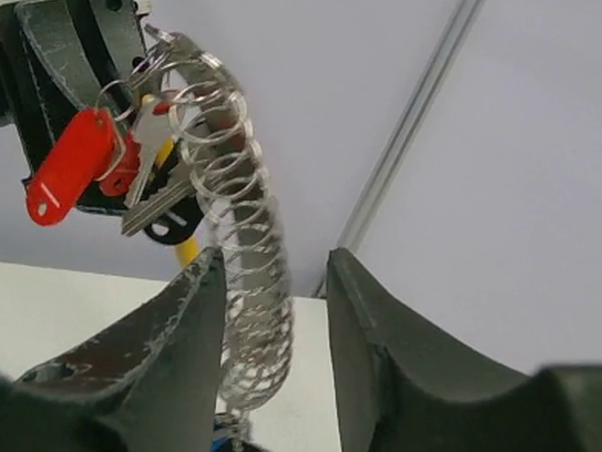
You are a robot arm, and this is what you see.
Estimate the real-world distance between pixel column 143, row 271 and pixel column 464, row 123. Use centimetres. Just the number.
57.8
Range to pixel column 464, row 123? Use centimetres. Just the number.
96.5
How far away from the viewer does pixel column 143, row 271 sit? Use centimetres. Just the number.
97.9
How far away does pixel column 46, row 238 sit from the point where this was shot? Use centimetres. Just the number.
87.4
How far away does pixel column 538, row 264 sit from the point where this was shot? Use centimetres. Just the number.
82.1
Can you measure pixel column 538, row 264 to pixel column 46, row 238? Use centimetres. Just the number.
70.2
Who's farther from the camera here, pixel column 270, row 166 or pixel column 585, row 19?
pixel column 270, row 166
